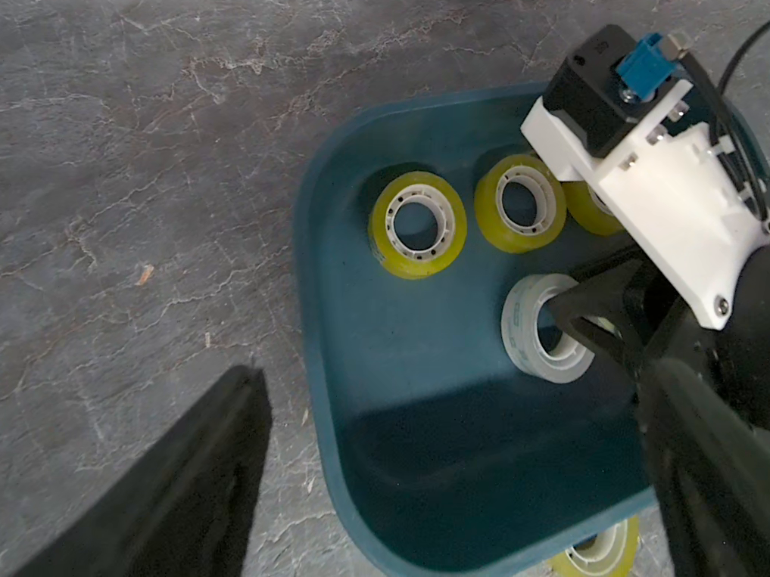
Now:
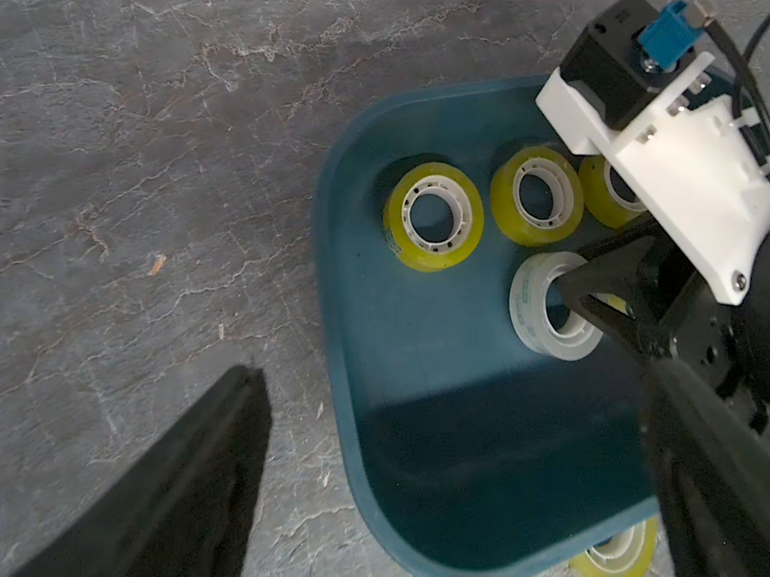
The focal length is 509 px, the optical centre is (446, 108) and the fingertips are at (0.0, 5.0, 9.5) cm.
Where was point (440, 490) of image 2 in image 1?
[422, 494]
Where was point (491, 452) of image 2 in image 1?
[475, 457]
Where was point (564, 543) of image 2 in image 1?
[540, 545]
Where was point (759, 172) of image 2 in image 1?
[738, 197]
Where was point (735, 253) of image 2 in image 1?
[717, 278]
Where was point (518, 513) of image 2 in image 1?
[498, 516]
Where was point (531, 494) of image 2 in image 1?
[512, 497]
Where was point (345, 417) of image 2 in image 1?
[325, 424]
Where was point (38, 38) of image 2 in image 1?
[29, 54]
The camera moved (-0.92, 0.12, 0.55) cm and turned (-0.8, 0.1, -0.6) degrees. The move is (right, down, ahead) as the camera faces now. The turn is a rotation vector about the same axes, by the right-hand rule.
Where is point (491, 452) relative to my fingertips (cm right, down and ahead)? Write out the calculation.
Same point in image 1: (475, 457)
Lens distortion: small
Without the rotation = (475, 457) rotated by (0.8, -0.1, 0.6) degrees = (470, 447)
Disparity in x = 470 − 491 = -21 px
Pixels from centre = 470 − 446 = 24 px
Depth = (focal length × move right − pixels from centre × move ahead) / disparity = (509 × (-0.92) − 24 × 0.55) / (-21) = (-468.28 − 13.2) / (-21) = -481.48 / (-21) = 22.9 cm
Right of the camera ≈ 2.0 cm
Down from the camera ≈ 14.5 cm
Offset = (right, down, depth) − fingertips = (2.0, 14.5, 22.9) − (0.0, 5.0, 9.5) = (2.0, 9.5, 13.4) cm
Between the fingers? no
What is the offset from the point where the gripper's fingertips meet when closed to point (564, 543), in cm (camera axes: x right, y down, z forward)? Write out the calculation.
Same point in image 1: (540, 545)
Lens distortion: small
Without the rotation = (540, 545) rotated by (0.8, -0.1, 0.6) degrees = (533, 534)
Disparity in x = 533 − 564 = -31 px
Pixels from centre = 533 − 446 = 87 px
Depth = (focal length × move right − pixels from centre × move ahead) / disparity = (509 × (-0.92) − 87 × 0.55) / (-31) = (-468.28 − 47.85) / (-31) = -516.13 / (-31) = 16.6 cm
Right of the camera ≈ 3.8 cm
Down from the camera ≈ 13.4 cm
Offset = (right, down, depth) − fingertips = (3.8, 13.4, 16.6) − (0.0, 5.0, 9.5) = (3.8, 8.4, 7.1) cm
Between the fingers? no
